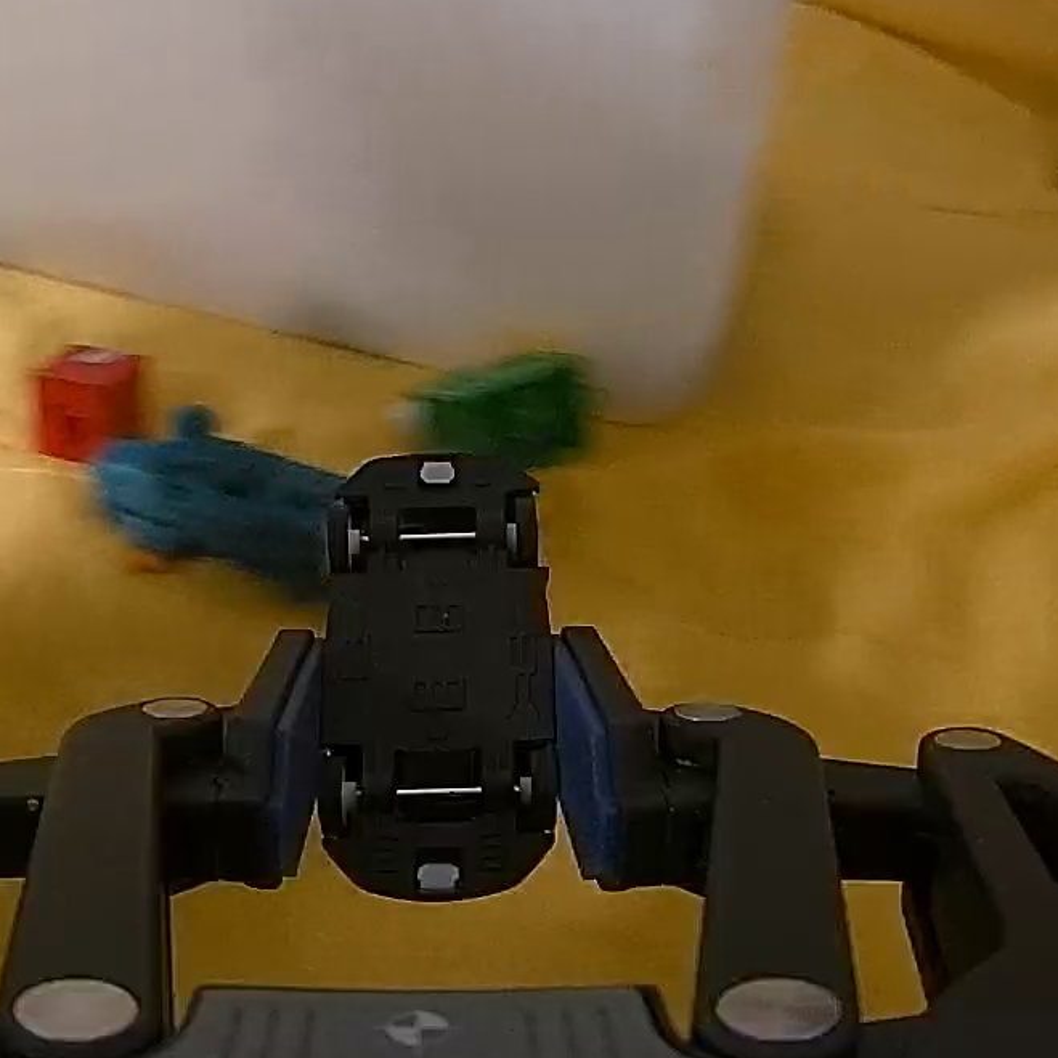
Q1. Please work out how wide the red cube at (89,392) is. Measure in mm. Format: JSON
A1. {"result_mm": 23}

